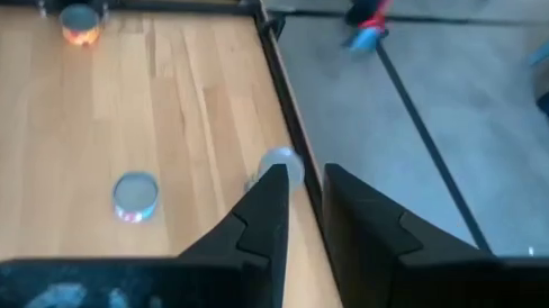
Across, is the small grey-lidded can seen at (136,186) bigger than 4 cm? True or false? True.
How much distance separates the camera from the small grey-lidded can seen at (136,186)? Around 53.6 cm.
